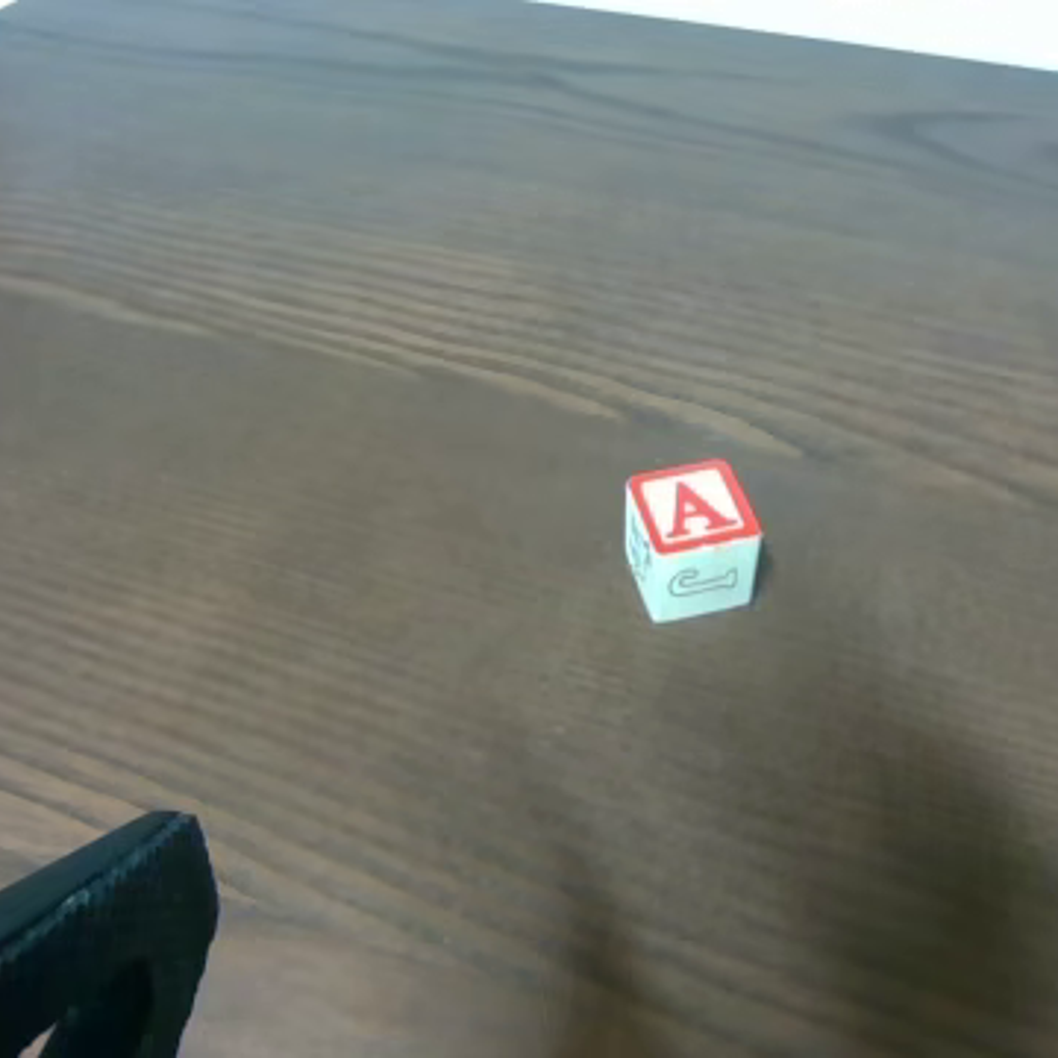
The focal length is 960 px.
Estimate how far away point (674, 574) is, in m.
0.253
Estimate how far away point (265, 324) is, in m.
0.354
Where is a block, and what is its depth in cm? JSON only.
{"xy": [695, 530], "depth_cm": 25.2}
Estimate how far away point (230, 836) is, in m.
0.224
